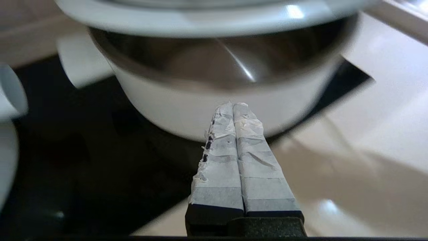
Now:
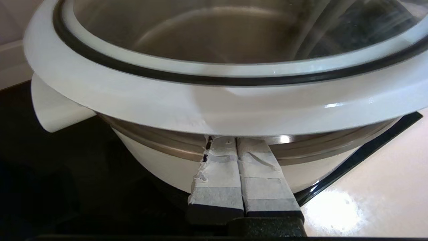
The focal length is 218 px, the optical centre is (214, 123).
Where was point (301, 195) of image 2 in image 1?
[274, 138]
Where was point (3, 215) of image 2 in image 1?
[36, 156]
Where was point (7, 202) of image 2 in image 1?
[38, 147]
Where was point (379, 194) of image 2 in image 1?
[334, 136]
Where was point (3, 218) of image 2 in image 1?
[36, 159]
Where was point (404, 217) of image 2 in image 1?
[352, 151]
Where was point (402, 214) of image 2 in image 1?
[351, 149]
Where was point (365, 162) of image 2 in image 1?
[326, 114]
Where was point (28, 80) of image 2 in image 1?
[42, 56]
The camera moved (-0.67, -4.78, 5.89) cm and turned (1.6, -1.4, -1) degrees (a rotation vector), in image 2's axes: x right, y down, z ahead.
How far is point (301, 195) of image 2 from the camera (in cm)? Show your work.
In image 1: (274, 138)
Lens distortion: small
Corrected for the turn = (274, 138) rotated by (-1.6, 1.4, 1) degrees = (280, 145)
Parallax in y = 145 - 195 = -50 px
Pixels from centre = 145 - 123 = 22 px
Depth = (focal length · move down - pixels from centre · move ahead) / parallax = (218 · (-4.78) - 22 · 5.89) / (-50) = (-1042.04 - 129.58) / (-50) = -1171.62 / (-50) = 23.4 cm
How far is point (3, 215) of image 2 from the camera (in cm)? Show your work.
In image 1: (36, 156)
Lens distortion: small
Corrected for the turn = (36, 156) rotated by (-1.6, 1.4, 1) degrees = (43, 159)
Parallax in y = 159 - 215 = -56 px
Pixels from centre = 159 - 123 = 36 px
Depth = (focal length · move down - pixels from centre · move ahead) / parallax = (218 · (-4.78) - 36 · 5.89) / (-56) = (-1042.04 - 212.04) / (-56) = -1254.08 / (-56) = 22.4 cm
